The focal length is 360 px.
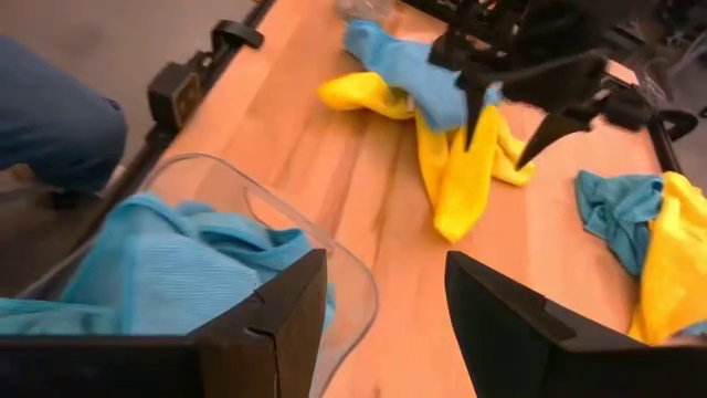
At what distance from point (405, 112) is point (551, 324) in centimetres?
41.4

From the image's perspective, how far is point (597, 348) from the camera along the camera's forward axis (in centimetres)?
5.4

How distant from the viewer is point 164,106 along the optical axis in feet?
1.080

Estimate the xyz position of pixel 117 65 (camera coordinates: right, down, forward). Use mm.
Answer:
(-906, -514, 1348)

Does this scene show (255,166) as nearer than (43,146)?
Yes

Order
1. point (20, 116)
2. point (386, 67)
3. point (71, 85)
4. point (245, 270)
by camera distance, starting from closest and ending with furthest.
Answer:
point (245, 270), point (386, 67), point (20, 116), point (71, 85)

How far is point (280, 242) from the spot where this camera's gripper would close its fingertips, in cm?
14.0

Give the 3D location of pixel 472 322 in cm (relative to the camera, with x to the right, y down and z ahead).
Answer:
(2.8, 2.9, 8.7)

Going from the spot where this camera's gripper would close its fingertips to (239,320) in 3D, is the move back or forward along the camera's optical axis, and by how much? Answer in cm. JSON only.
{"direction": "back", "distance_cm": 4.6}

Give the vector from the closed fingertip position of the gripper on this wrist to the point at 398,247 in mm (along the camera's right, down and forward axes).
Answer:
(34, 30, 272)

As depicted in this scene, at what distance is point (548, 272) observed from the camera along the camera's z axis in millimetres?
434

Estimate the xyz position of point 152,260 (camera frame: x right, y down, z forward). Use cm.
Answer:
(-10.1, 2.9, 17.6)

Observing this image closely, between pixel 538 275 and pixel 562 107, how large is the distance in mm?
240

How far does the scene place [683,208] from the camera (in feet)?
1.693

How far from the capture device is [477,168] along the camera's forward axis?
0.426m

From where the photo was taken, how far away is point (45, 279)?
26.3 cm

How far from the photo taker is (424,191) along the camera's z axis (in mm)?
431

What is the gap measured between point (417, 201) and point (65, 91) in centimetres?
66.3

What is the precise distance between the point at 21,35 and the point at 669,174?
6.329 feet

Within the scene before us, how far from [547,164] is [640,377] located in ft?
1.848

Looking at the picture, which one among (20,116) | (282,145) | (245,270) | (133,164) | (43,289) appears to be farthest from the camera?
(20,116)

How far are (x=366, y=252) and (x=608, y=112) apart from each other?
0.789 feet

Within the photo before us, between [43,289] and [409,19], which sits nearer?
[43,289]

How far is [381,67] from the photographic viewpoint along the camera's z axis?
0.456 m

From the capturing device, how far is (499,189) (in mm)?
477

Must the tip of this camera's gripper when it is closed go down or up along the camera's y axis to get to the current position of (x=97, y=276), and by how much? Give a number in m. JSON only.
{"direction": "down", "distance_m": 0.023}

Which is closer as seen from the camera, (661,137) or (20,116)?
(20,116)
